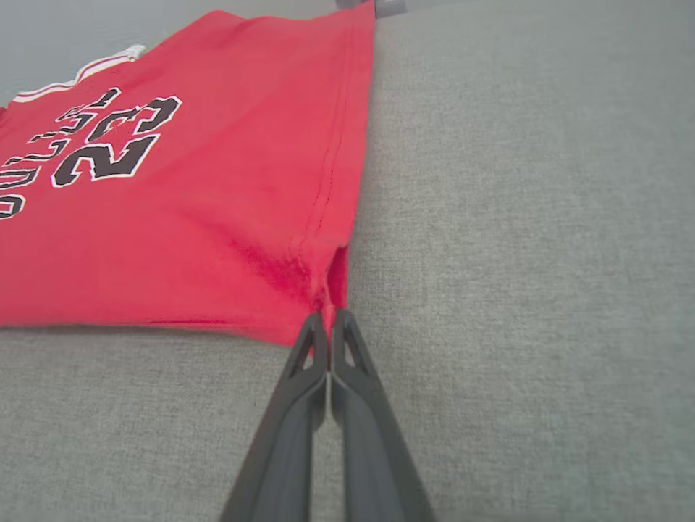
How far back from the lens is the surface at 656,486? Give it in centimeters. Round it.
10 centimeters

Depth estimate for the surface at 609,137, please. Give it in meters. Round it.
0.16 meters

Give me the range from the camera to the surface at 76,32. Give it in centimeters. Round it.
51 centimeters

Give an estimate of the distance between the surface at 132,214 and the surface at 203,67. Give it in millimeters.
143 millimeters

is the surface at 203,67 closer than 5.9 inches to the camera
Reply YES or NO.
NO

